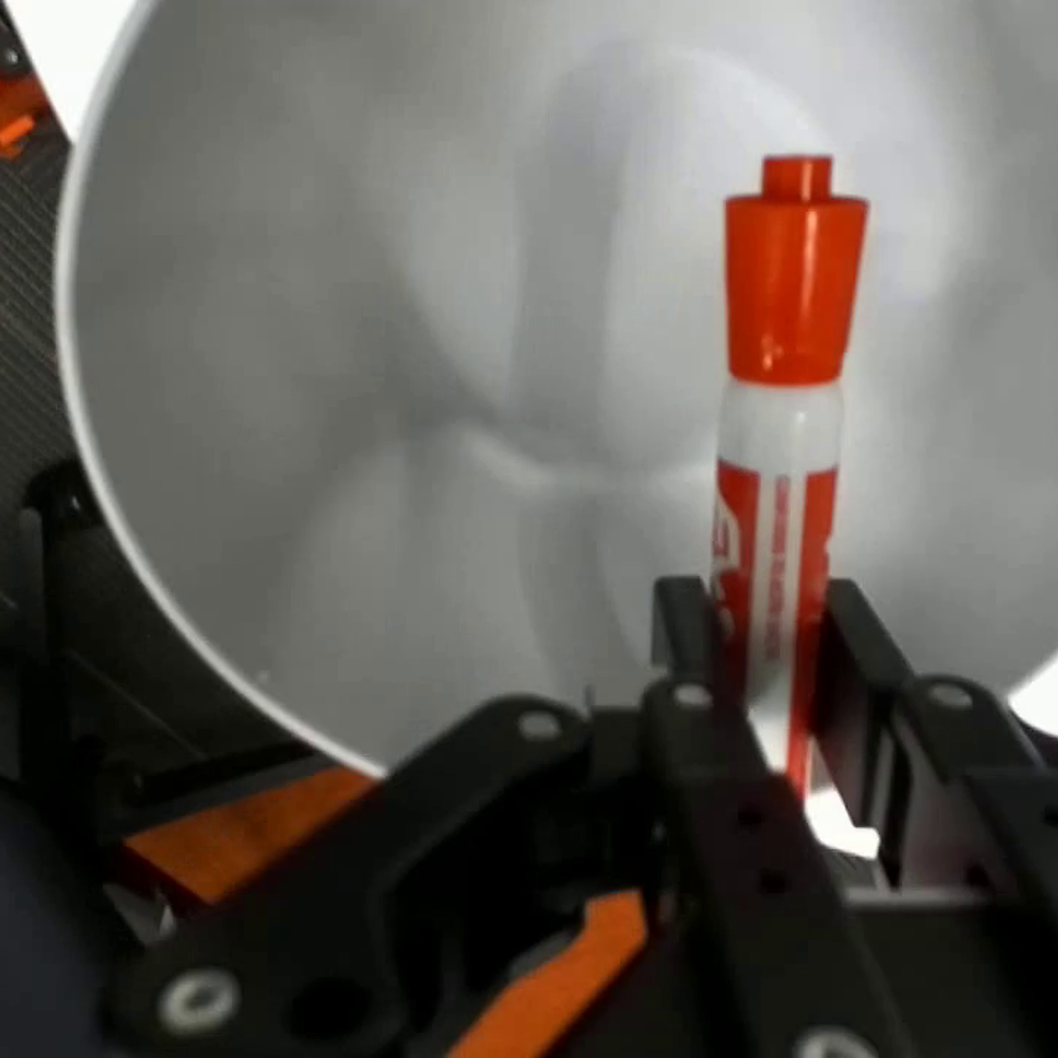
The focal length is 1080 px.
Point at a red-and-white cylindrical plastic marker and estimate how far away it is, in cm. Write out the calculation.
Pixel: (794, 229)
Edges: (719, 466), (834, 478)
Span in pixels = sqrt((834 - 719)^2 + (478 - 466)^2) = 116 px
Real span: about 1.5 cm
Depth = focal length * real span / span in pixels = 1080 * 1.5 / 116 = 14.0 cm
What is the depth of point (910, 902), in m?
0.10
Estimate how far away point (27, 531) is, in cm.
97.6
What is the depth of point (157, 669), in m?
1.15
